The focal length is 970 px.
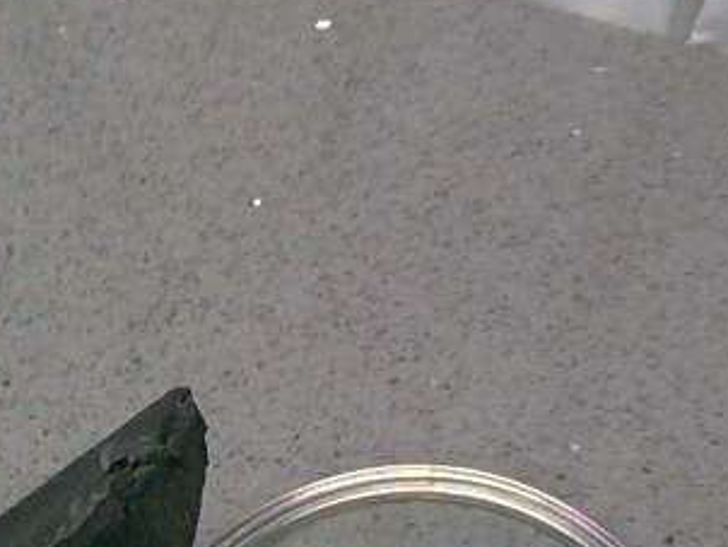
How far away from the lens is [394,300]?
0.360m

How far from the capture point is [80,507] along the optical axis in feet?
0.272

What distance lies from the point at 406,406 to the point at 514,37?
22.6cm

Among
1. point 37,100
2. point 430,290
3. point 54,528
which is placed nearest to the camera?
point 54,528

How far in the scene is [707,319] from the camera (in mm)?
355

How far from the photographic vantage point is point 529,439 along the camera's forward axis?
32.0 cm

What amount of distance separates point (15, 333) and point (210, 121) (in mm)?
127

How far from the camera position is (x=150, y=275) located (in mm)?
367

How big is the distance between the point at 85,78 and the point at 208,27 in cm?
6.4

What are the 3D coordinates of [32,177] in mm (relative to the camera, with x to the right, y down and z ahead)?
(-129, -38, 402)

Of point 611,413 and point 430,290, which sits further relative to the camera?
point 430,290

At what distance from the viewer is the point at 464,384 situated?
0.335 meters

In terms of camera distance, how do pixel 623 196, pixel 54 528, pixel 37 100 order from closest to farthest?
pixel 54 528, pixel 623 196, pixel 37 100

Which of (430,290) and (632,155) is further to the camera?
(632,155)

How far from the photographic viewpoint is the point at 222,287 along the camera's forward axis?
364mm

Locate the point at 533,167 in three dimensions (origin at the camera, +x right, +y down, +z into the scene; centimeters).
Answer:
(7.4, -4.6, 41.1)

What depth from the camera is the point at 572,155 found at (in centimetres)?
41.6

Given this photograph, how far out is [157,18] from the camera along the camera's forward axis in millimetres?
475

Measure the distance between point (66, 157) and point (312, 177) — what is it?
99mm

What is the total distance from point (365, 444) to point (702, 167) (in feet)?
0.672

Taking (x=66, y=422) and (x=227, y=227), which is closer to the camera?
(x=66, y=422)

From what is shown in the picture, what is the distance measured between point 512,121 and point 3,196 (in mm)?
211

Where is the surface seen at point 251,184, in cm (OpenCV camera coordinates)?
(-4.4, -3.6, 40.0)
